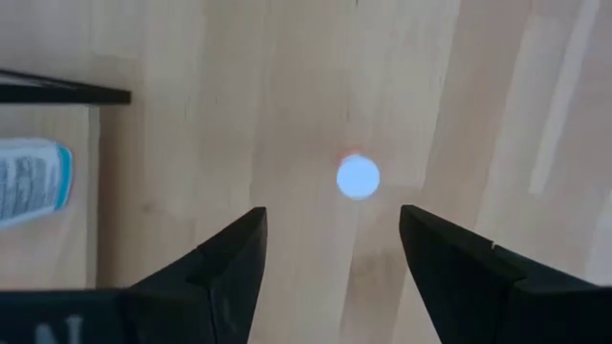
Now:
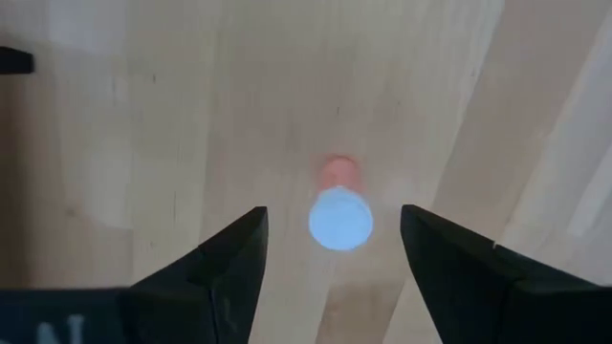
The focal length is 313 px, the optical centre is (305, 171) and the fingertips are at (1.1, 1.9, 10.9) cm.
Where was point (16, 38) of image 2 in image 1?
[122, 81]
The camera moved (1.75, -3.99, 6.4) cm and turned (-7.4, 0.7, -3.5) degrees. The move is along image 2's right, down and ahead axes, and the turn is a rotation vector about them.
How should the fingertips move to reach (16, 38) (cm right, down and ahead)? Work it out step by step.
Match in image 1: (122, 81)
Lens distortion: small
Corrected for the turn = (122, 81) rotated by (7.4, -0.7, 3.5) degrees = (115, 22)
Parallax in x = 115 - 16 = 99 px
Pixels from centre = 115 - 305 = -190 px
Depth = (focal length × move right - pixels from centre × move ahead) / parallax = (313 × 1.75 - (-190) × 6.4) / 99 = (547.75 - (-1216)) / 99 = 1763.75 / 99 = 17.8 cm
Right of the camera ≈ -16.6 cm
Down from the camera ≈ -7.7 cm
Offset = (right, down, depth) - fingertips = (-16.6, -7.7, 17.8) - (1.1, 1.9, 10.9) = (-17.7, -9.6, 6.9) cm
Is that point where the fingertips would close? no
